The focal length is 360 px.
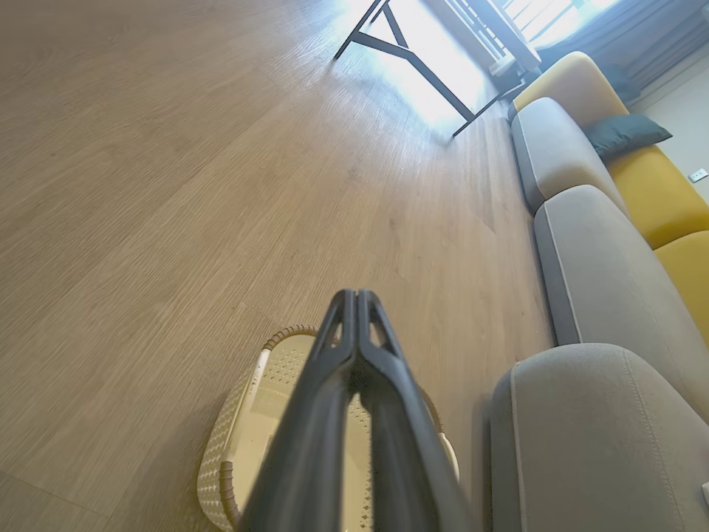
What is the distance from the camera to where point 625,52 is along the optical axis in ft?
9.228

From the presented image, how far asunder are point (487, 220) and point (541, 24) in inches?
107.19

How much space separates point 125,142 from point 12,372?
391mm

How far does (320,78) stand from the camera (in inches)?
44.99

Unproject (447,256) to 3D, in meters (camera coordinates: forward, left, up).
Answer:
(1.108, -0.285, 0.031)

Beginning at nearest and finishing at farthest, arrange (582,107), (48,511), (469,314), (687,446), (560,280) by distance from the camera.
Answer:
(48,511) < (687,446) < (469,314) < (560,280) < (582,107)

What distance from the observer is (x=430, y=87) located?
1.834 m

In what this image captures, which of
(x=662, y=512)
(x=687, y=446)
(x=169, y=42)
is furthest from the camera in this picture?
(x=169, y=42)

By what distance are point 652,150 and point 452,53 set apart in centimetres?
148.1

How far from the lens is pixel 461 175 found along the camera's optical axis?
1507mm

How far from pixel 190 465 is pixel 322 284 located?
37.6cm

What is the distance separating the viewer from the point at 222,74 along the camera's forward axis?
2.783 ft

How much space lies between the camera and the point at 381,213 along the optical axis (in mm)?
989

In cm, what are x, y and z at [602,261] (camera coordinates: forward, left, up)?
(127.7, -90.1, 1.4)

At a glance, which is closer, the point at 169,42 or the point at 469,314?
the point at 169,42

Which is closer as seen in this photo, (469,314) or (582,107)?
(469,314)

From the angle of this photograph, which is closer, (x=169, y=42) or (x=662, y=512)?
(x=662, y=512)

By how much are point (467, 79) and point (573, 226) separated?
1.494 meters

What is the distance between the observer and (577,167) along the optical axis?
173.2 centimetres

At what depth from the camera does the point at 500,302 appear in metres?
1.177

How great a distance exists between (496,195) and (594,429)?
1267mm

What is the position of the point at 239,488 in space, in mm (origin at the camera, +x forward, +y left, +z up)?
(447, 140, -272)

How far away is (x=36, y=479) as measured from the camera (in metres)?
0.358
